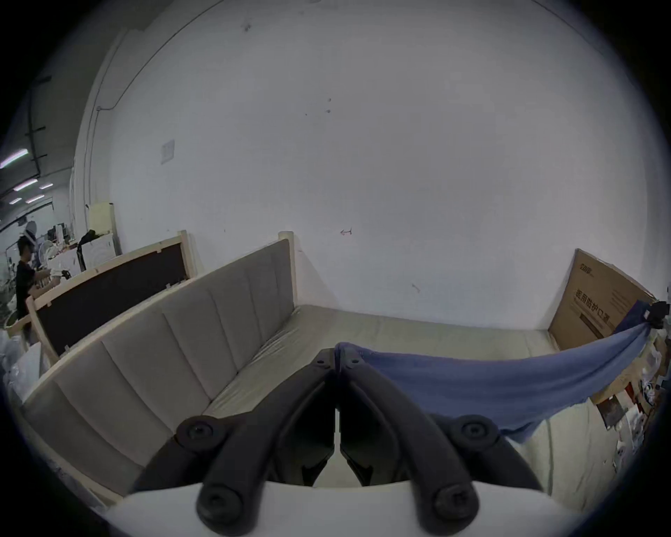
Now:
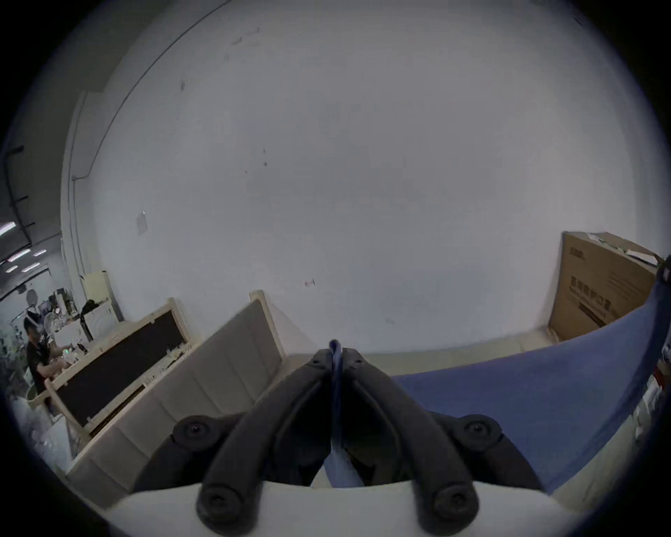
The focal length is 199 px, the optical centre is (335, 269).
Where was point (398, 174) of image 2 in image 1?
[455, 152]
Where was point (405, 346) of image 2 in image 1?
[422, 317]
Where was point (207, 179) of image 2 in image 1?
[261, 112]
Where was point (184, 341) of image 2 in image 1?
[186, 276]
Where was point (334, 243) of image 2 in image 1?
[383, 197]
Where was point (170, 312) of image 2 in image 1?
[179, 244]
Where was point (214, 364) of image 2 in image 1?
[234, 290]
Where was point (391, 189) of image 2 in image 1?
[447, 162]
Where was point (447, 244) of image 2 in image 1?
[483, 225]
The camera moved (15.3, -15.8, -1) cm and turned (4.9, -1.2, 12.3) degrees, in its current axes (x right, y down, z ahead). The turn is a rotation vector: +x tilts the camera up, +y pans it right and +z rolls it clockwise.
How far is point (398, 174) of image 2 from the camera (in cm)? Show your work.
Match in image 1: (455, 152)
Lens distortion: too large to triangulate
Estimated depth ~ 64.4 cm
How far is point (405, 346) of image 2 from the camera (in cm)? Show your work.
Match in image 1: (422, 317)
Lens distortion: too large to triangulate
Estimated depth ~ 86.2 cm
